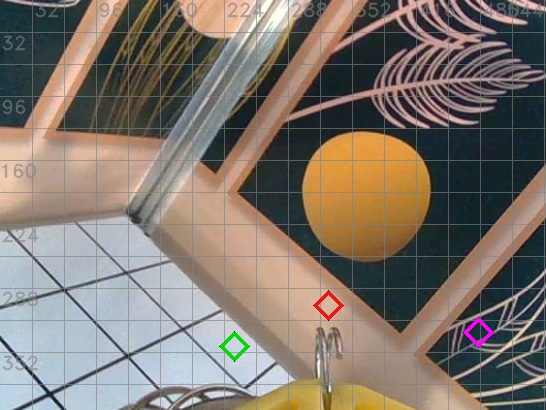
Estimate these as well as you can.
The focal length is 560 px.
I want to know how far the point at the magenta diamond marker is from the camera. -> 27.4 inches
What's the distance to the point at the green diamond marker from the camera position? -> 27.3 inches
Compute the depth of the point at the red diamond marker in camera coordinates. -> 30.6 inches
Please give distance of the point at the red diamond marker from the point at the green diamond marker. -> 6.1 inches
